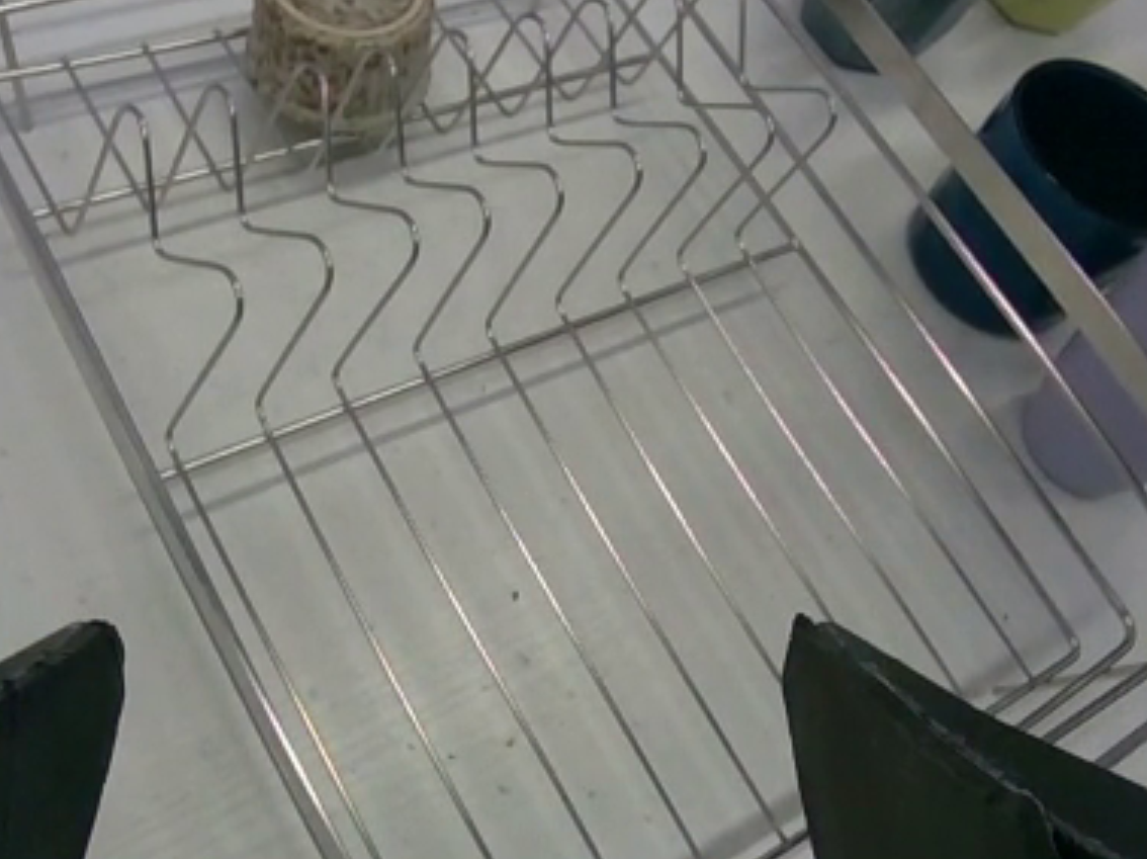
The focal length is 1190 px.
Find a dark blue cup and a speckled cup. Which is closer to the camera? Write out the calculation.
Dark blue cup: pixel (1090, 150), depth ≈ 51.9 cm
Speckled cup: pixel (344, 4), depth ≈ 42.7 cm
Comparison: 42.7 < 51.9
Closer to the camera: speckled cup
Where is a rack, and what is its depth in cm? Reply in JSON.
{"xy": [505, 408], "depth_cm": 44.8}
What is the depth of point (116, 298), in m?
0.426
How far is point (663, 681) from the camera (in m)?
0.417
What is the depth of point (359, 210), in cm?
46.8
